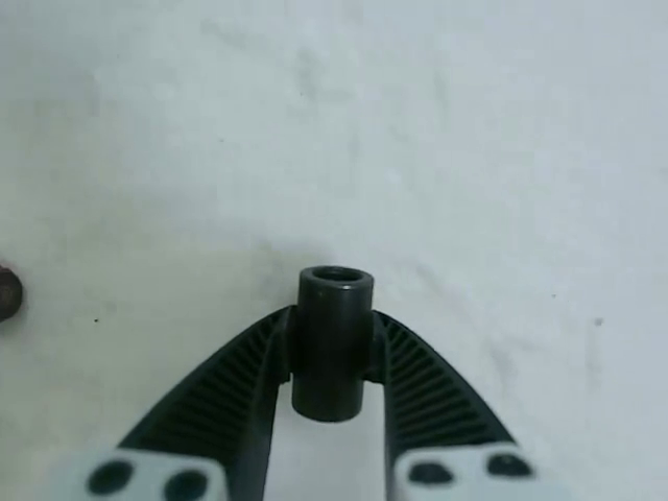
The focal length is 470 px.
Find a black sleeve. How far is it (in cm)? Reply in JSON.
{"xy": [335, 343], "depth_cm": 11.8}
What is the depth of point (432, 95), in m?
0.13
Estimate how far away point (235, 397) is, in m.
0.10
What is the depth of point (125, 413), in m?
0.15
